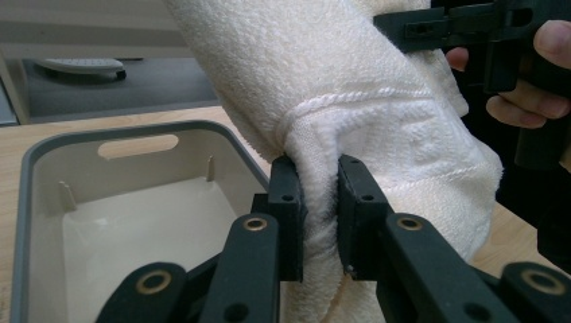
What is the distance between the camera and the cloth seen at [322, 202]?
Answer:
~0.091 meters
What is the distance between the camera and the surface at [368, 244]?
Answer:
~0.079 meters
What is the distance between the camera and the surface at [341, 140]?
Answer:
~0.104 meters
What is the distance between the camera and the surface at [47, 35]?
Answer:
~1.081 meters
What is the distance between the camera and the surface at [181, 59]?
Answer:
~2.099 meters
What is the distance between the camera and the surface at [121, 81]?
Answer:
~1.692 meters
